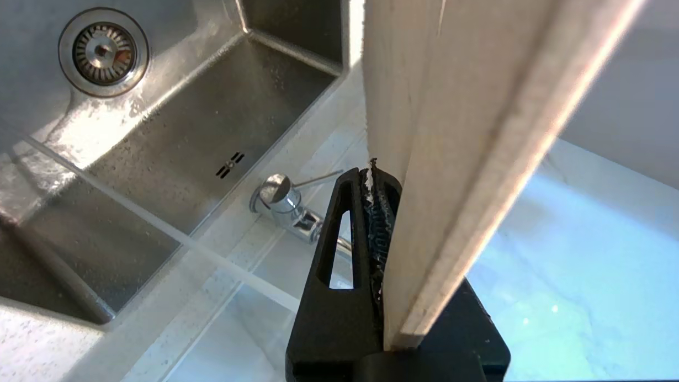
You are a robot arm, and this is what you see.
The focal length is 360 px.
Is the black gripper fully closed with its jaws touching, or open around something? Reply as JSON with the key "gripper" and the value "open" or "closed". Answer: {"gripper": "open"}
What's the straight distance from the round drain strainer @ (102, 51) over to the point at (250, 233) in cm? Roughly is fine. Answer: 32
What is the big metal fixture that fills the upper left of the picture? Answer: A stainless steel sink
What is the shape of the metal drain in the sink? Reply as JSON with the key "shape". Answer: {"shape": "round"}
